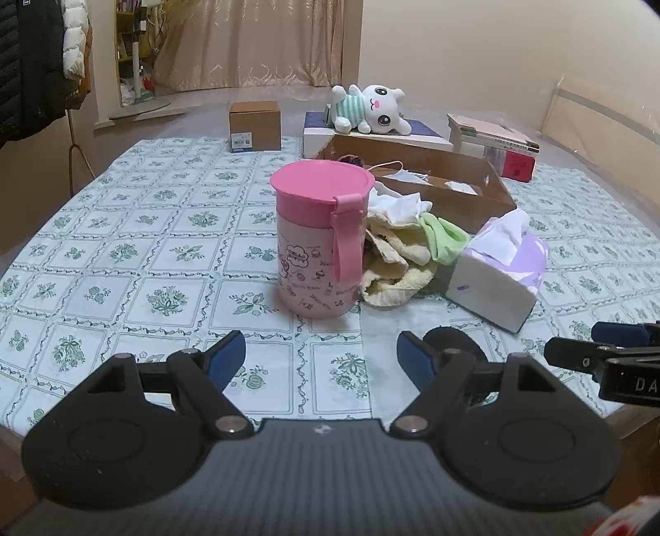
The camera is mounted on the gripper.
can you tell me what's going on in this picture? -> a black gripper is reaching toward a table with a patterned cloth, where a pink-lidded pitcher stands near some crumpled cloths, a tissue pack and a few boxes.
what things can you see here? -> i can see a pink pitcher, crumpled cloths, a pack of tissues, a plush toy, some boxes, a tablecloth, a curtain and hanging jackets.
The pink cup at (320, 239) vs point (241, 223), which is nearer the lens? Answer in a sentence. -> The nearer one is the pink cup at (320, 239).
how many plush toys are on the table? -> there's one plush toy.
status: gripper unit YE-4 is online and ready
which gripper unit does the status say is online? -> unit YE-4
Find which of the tablecloth at (124, 248) and point (532, 48) lies farther from the camera. Answer in a sentence. -> The farther one is point (532, 48).
